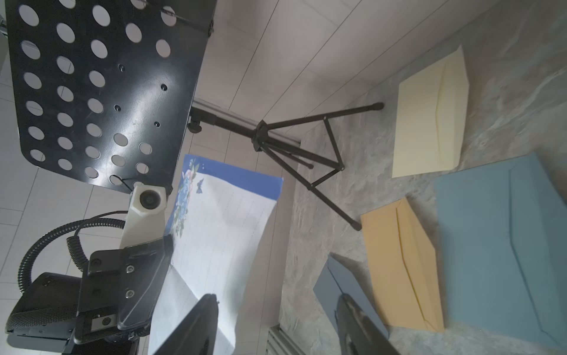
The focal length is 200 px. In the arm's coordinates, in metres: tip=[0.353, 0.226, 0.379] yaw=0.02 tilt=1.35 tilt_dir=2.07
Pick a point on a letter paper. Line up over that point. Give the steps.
Letter paper: pixel (226, 215)
Spot straight below the gripper: right of the image
Offset right in the image ≈ -0.017 m
Offset up in the image ≈ 0.044 m
Image right, in the arm's axes = (cos(yaw), sin(yaw)) = (cos(0.02), sin(0.02)) = (1.000, 0.020)
Image up, in the arm's axes = (-sin(yaw), cos(yaw)) = (-0.020, 1.000)
Move = offset right * image right + offset up * image up = -0.017 * (1.000, 0.020) + 0.044 * (-0.020, 1.000) = (-0.018, 0.044) m
Goal = tip + move = (0.353, 0.226) + (-0.018, 0.044) = (0.335, 0.270) m
Length of the move = sqrt((-0.018)^2 + 0.044^2) = 0.048 m
Lined up before the move (within 0.02 m)? 0.048 >= 0.02, so no
